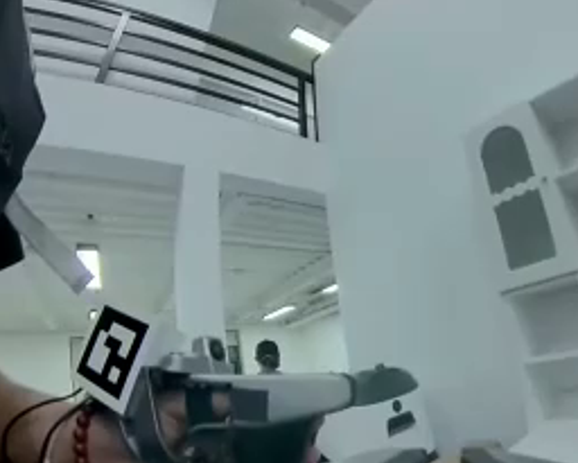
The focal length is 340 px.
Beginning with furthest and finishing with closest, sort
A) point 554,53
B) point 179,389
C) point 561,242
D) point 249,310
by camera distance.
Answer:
point 249,310 → point 554,53 → point 561,242 → point 179,389

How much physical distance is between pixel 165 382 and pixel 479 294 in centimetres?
139.3

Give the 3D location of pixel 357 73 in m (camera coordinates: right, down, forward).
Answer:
(0.442, -1.182, 2.468)

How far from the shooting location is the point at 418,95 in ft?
6.027

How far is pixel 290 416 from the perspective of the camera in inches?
8.11

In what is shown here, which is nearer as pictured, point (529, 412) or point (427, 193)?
point (529, 412)

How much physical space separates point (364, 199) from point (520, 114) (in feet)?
4.005

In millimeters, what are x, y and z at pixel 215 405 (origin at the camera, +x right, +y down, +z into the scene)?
(-54, 111, 221)

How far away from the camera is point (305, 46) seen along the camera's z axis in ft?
12.318

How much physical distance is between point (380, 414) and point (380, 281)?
2.822 ft

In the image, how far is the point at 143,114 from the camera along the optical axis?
2.209 metres

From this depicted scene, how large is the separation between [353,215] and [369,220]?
7.10 inches

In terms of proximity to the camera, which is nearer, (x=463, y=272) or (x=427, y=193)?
(x=463, y=272)

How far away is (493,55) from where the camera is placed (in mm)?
1397

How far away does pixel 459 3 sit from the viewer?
5.454ft

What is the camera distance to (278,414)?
0.207 meters

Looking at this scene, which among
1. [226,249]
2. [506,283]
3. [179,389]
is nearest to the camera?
[179,389]

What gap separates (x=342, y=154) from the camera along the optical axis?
2460 millimetres

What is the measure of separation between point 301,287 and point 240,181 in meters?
2.734

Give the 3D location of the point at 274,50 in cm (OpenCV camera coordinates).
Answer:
(-26.2, -200.8, 386.3)

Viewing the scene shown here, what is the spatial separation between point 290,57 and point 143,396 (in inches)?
160.10

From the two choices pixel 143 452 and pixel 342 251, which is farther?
pixel 342 251

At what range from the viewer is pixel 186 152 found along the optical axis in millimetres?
2245
